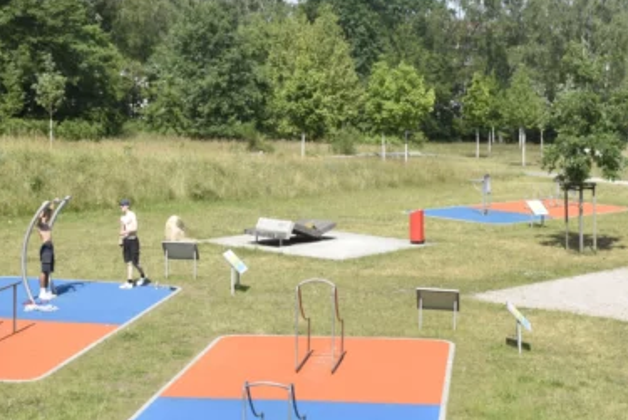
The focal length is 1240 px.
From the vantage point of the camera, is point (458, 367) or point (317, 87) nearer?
point (458, 367)

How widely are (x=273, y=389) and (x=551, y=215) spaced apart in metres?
26.3

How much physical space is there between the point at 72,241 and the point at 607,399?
716 inches

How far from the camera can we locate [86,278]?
25035 millimetres

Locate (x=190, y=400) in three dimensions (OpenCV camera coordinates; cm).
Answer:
(-154, 239, 1549)

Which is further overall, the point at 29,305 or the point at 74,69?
the point at 74,69

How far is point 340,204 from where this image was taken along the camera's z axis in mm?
41796

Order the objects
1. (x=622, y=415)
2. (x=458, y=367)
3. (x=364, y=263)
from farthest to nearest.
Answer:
(x=364, y=263), (x=458, y=367), (x=622, y=415)

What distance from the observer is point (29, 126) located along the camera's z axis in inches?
2338

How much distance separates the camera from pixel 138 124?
70.9m

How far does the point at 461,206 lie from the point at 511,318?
2249cm

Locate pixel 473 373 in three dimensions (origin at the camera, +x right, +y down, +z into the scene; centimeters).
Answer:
(217, 224, 1672)

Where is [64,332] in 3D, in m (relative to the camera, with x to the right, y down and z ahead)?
(-3.92, 1.93, 19.64)

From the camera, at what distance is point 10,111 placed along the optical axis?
61082mm

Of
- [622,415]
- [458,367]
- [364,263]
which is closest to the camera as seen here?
[622,415]

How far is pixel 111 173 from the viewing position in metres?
39.3

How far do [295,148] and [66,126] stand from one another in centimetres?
1155

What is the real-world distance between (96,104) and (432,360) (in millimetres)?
54371

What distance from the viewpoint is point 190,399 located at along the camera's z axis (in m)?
15.6

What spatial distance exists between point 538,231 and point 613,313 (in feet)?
45.4

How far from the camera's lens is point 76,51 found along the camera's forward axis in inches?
2570

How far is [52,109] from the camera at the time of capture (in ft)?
202
